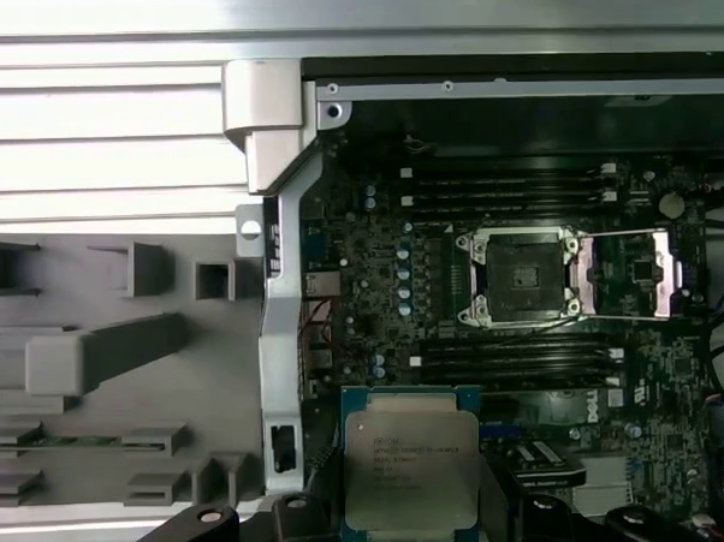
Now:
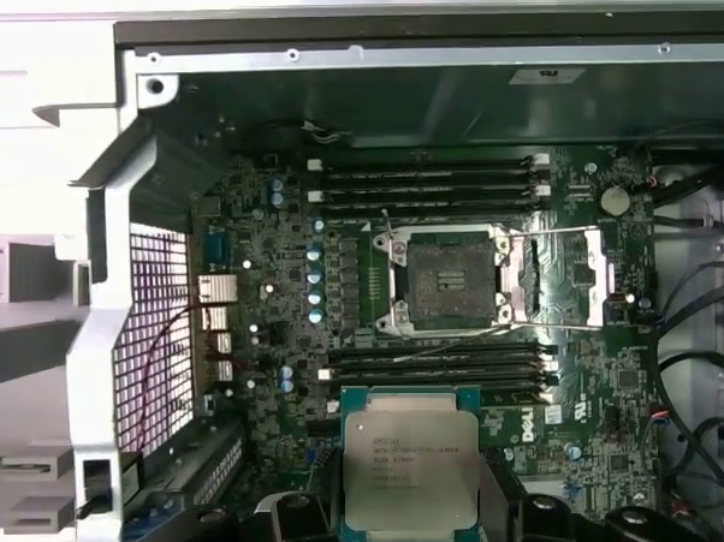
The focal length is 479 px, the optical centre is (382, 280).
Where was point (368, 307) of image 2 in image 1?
[450, 301]
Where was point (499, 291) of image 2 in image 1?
[568, 286]
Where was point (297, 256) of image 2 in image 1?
[386, 255]
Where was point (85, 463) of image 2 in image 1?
[273, 428]
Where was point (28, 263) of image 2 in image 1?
[145, 262]
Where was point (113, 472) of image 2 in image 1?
[296, 436]
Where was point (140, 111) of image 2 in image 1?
[318, 131]
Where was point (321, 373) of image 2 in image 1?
[413, 360]
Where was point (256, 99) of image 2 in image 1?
[389, 118]
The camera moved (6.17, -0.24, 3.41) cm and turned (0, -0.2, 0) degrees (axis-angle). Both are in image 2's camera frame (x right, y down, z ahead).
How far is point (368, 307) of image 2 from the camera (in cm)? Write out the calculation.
In image 1: (450, 301)
Lens distortion: small
Without the rotation = (450, 301) rotated by (0, 0.2, 0) degrees = (452, 301)
Disparity in x = 452 - 368 = 84 px
Pixels from centre = 452 - 382 = 70 px
Depth = (focal length * move right - pixels from centre * move ahead) / disparity = (479 * 6.17 - 70 * 3.41) / 84 = (2955.43 - 238.7) / 84 = 2716.73 / 84 = 32.3 cm
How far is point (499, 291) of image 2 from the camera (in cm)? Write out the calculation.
In image 1: (568, 286)
Lens distortion: small
Without the rotation = (568, 286) rotated by (0, 0.2, 0) degrees = (570, 286)
Disparity in x = 570 - 499 = 71 px
Pixels from centre = 570 - 382 = 188 px
Depth = (focal length * move right - pixels from centre * move ahead) / disparity = (479 * 6.17 - 188 * 3.41) / 71 = (2955.43 - 641.08) / 71 = 2314.35 / 71 = 32.6 cm
